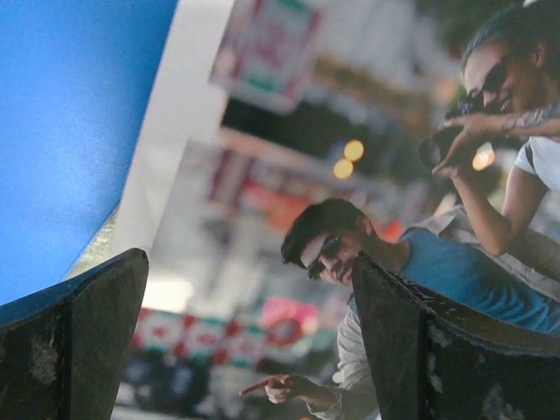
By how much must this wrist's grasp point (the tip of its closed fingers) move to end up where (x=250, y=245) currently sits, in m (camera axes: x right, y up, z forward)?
(0.000, 0.003, 0.020)

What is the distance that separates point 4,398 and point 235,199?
0.105m

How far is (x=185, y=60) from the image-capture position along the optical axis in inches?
5.18

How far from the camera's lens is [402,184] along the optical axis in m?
0.172

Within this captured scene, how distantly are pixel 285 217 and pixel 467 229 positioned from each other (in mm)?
92

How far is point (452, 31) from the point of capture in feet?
0.496

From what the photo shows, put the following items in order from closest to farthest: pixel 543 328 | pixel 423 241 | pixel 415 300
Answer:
pixel 415 300 < pixel 423 241 < pixel 543 328

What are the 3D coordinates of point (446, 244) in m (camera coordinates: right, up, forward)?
(0.082, -0.017, 0.189)

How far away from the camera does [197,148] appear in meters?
0.146

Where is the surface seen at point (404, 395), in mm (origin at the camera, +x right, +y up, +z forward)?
(31, -46, 94)

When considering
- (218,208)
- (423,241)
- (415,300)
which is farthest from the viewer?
(423,241)

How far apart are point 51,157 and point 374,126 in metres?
0.129

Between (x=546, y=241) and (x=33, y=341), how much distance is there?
0.227 m

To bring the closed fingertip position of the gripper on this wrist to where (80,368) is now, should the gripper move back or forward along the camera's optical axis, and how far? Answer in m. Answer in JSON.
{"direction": "back", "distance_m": 0.055}

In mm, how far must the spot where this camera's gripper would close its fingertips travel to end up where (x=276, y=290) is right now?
38

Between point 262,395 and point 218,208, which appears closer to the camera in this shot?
point 218,208

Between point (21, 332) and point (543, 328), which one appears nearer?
point (21, 332)

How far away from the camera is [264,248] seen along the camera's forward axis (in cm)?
17.1

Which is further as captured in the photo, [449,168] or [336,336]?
[336,336]

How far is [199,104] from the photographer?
0.140 m

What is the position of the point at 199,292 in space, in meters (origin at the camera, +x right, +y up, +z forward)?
(-0.037, -0.038, 0.172)

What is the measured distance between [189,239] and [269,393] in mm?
101

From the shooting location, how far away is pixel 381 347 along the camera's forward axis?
11.2 cm

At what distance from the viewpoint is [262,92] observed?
14.3cm

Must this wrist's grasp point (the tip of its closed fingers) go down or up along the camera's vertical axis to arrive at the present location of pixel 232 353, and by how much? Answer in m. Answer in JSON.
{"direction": "down", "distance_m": 0.053}

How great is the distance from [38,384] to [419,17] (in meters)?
0.167

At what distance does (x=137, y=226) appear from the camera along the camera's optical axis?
0.154 m
